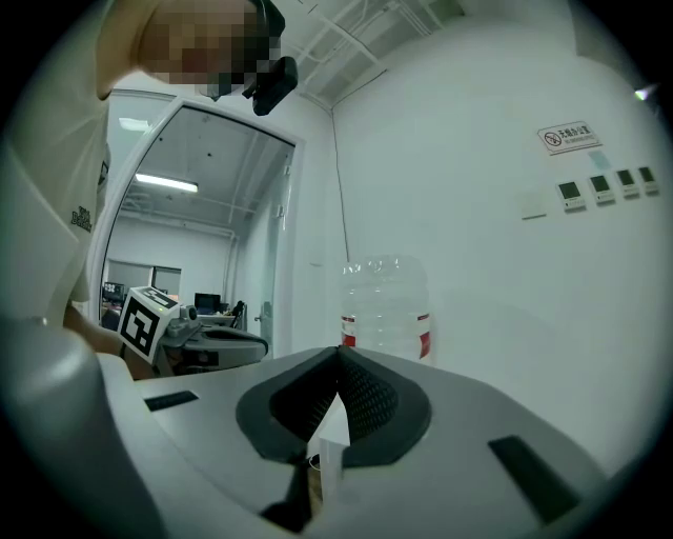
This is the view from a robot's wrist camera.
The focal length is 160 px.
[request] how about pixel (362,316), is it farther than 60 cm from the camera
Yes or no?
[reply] No.
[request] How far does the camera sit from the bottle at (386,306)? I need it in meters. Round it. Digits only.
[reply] 0.34
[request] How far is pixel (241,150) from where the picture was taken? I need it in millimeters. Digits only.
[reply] 1997
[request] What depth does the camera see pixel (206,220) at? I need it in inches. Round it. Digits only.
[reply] 127
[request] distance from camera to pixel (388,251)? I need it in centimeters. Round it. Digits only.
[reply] 66
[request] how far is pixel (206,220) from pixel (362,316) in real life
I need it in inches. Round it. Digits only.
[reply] 180
